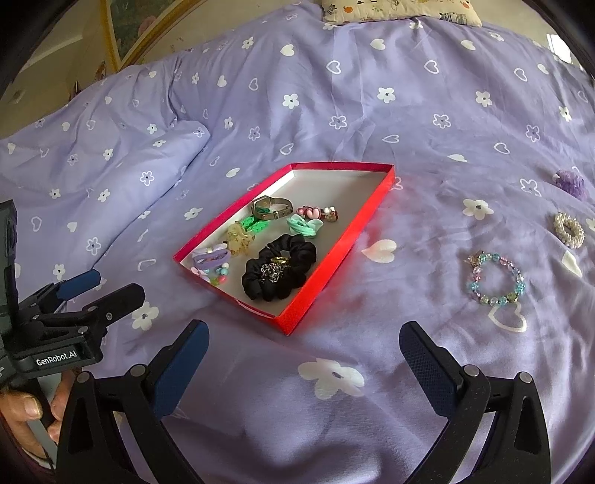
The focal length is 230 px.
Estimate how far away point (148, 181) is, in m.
0.52
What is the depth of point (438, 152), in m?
0.32
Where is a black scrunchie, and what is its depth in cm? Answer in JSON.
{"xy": [302, 252], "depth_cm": 22.7}
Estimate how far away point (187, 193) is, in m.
0.52
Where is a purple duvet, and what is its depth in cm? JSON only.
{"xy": [476, 116], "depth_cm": 32.7}
